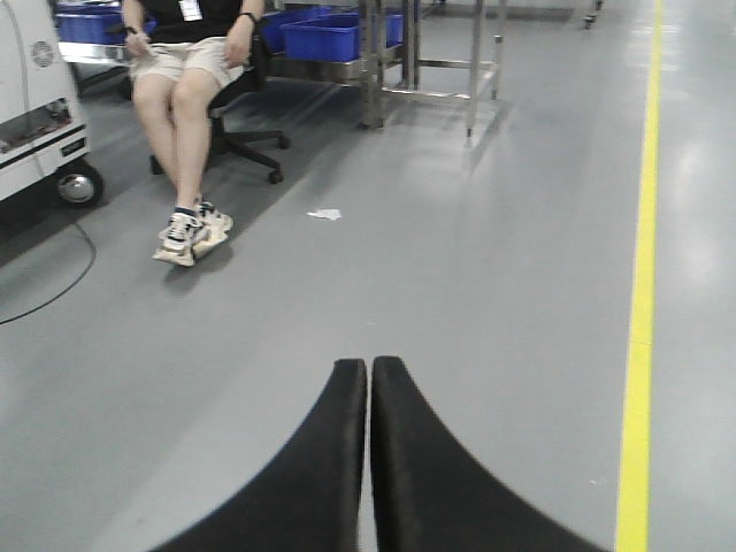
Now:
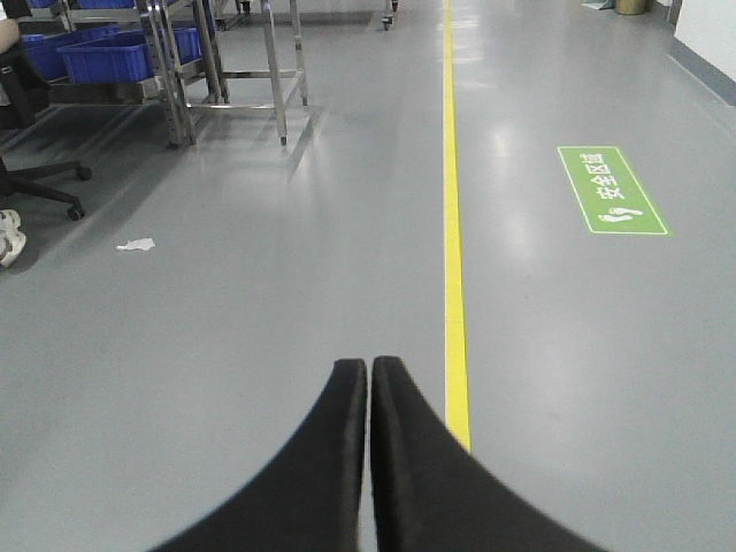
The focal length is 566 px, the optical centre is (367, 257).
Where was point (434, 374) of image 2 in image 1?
[612, 395]
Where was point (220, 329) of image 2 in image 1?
[401, 309]
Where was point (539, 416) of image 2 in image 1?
[731, 458]
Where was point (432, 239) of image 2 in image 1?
[621, 255]
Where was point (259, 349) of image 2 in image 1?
[436, 334]
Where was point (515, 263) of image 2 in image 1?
[715, 293]
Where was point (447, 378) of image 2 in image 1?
[629, 399]
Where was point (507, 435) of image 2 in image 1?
[692, 469]
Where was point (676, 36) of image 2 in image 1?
out of view
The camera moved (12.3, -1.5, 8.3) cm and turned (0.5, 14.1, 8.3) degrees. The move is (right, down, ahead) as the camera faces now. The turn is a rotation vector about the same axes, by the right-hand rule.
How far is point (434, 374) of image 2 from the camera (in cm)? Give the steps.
In image 1: (612, 395)
Lens distortion: small
With the camera's turn undone = (612, 395) rotated by (-0.5, -14.1, -8.3) degrees = (476, 365)
Shift in x = 476 - 434 = 42 px
Pixels from centre = 476 - 367 = 109 px
Depth = (focal length * move right - pixels from centre * move ahead) / shift = (566 * 12.3 - 109 * 8.3) / 42 = (6961.8 - 904.7) / 42 = 6057.1 / 42 = 144.2 cm
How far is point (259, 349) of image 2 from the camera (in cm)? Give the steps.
In image 1: (436, 334)
Lens distortion: small
With the camera's turn undone = (436, 334) rotated by (-0.5, -14.1, -8.3) degrees = (307, 338)
Shift in x = 307 - 259 = 48 px
Pixels from centre = 307 - 367 = -60 px
Depth = (focal length * move right - pixels from centre * move ahead) / shift = (566 * 12.3 - (-60) * 8.3) / 48 = (6961.8 - (-498)) / 48 = 7459.8 / 48 = 155.4 cm
